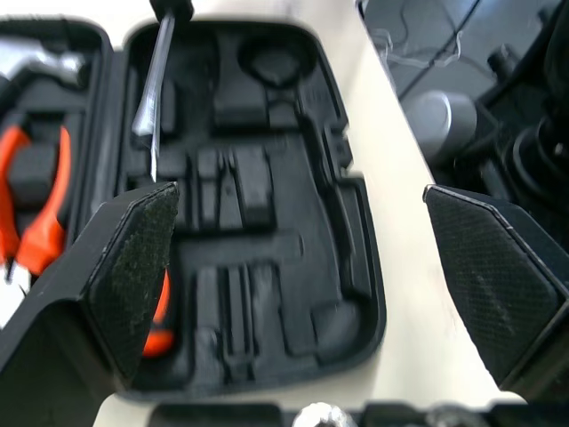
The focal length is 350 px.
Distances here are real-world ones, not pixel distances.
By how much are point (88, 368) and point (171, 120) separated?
19.1 cm

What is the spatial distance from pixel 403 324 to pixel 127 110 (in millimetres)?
207

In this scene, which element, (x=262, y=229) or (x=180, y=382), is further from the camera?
(x=262, y=229)

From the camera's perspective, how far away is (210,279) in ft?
0.590

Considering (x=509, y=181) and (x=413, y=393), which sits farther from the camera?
(x=509, y=181)

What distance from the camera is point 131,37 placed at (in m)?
0.235

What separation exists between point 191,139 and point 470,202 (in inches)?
7.25

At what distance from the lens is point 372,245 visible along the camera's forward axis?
7.53 inches

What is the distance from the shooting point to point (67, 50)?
0.812 feet

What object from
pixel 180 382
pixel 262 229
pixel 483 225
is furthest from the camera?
pixel 262 229

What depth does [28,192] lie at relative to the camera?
0.658 ft

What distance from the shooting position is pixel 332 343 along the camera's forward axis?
0.167 metres

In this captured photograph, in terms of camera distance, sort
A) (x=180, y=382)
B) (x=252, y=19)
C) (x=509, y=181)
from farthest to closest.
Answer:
(x=509, y=181) → (x=252, y=19) → (x=180, y=382)

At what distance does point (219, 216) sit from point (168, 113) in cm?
8.3

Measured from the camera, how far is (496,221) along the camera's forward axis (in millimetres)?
70

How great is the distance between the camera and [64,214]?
19.0cm

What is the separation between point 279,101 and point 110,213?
0.643 ft

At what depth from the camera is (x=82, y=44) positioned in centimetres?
24.6

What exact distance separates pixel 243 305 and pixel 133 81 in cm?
16.7

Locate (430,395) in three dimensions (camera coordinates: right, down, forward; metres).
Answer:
(0.070, 0.087, 0.163)

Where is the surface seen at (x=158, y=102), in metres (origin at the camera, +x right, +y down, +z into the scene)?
(-0.082, -0.072, 0.227)

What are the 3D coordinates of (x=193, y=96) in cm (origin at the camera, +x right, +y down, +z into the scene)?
(-6.4, -8.2, 24.4)
